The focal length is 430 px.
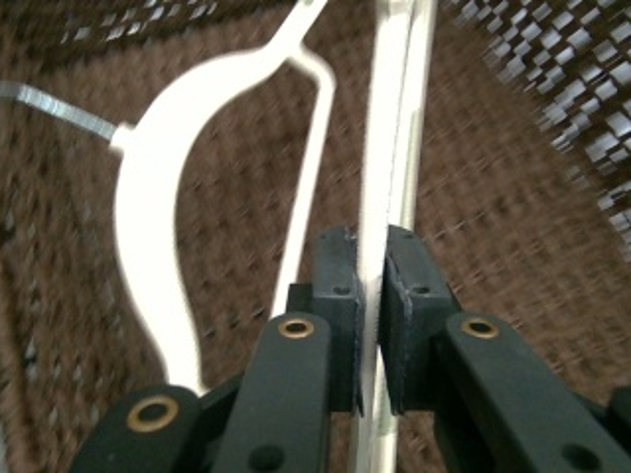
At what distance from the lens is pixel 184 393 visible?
0.199 feet

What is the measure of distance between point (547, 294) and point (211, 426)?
0.19 m

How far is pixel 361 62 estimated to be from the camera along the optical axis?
0.25 m

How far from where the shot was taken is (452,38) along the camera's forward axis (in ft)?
0.86

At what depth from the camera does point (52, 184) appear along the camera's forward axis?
20.1cm

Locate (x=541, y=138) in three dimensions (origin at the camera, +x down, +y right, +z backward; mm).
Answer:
(-54, 125, -235)

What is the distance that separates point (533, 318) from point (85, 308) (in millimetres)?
202

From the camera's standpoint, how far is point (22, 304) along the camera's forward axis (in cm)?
14.3

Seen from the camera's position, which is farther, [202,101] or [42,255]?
[202,101]

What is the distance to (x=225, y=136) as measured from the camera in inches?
9.22

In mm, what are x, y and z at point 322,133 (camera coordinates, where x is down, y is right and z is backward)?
(-57, 4, -236)

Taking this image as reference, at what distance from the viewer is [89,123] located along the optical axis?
0.24 m

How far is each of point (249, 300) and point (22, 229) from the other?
0.10m

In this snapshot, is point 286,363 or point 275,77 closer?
point 286,363

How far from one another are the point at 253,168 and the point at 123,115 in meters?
0.08

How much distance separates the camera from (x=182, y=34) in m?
0.26

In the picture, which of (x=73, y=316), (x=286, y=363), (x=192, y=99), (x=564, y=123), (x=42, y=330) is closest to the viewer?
(x=286, y=363)
